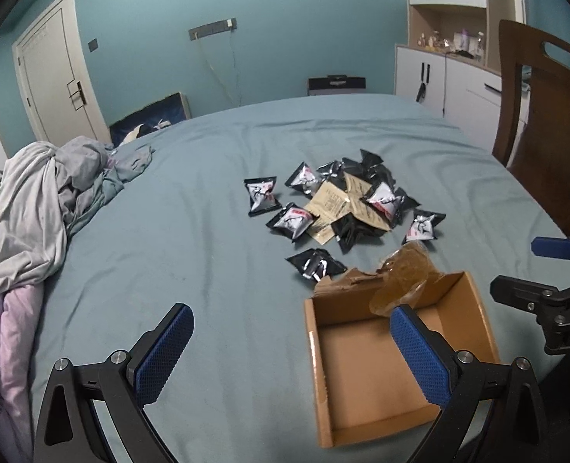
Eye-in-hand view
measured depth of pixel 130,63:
1169 mm.
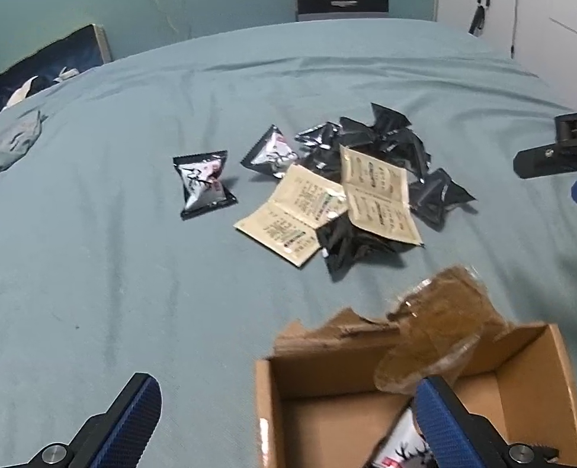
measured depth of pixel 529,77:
583 mm.
